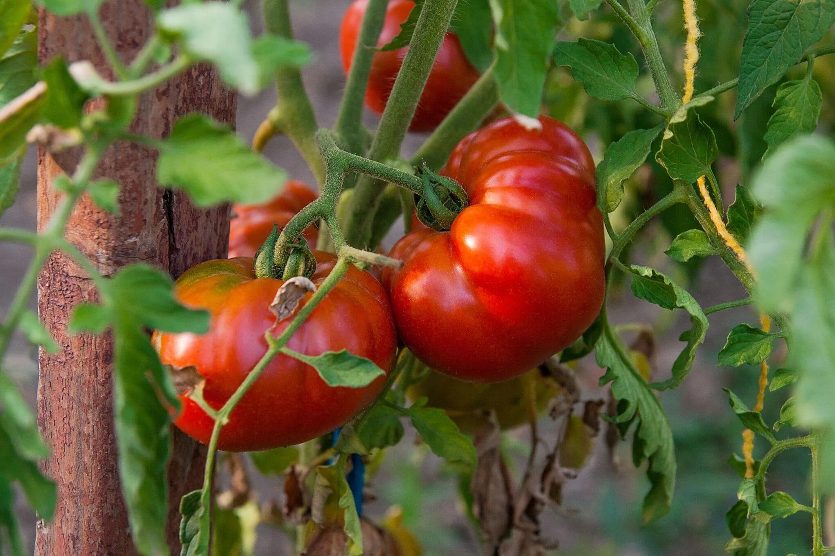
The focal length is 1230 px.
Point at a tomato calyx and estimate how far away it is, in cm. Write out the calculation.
Location: (439, 200)
Edge pixels: (424, 162), (446, 229)
Apparent span = √((446 - 424)² + (229 - 162)²) = 71 px
Physical span ≈ 2.6 cm
Distance from the camera = focal length × physical span / apparent span = 1230 × 2.6 / 71 = 45.0 cm
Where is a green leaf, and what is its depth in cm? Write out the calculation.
Location: (645, 421)
Edge pixels: (607, 326), (669, 509)
Apparent span = √((669 - 607)² + (509 - 326)²) = 193 px
Physical span ≈ 7.6 cm
Distance from the camera = focal length × physical span / apparent span = 1230 × 7.6 / 193 = 48.4 cm
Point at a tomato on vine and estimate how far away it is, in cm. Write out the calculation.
Location: (506, 256)
Edge pixels: (451, 374), (564, 126)
Apparent span = √((564 - 451)² + (374 - 126)²) = 273 px
Physical span ≈ 9.5 cm
Distance from the camera = focal length × physical span / apparent span = 1230 × 9.5 / 273 = 42.8 cm
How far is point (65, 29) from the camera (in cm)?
39.4
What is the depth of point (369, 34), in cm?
53.6
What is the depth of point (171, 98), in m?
0.421
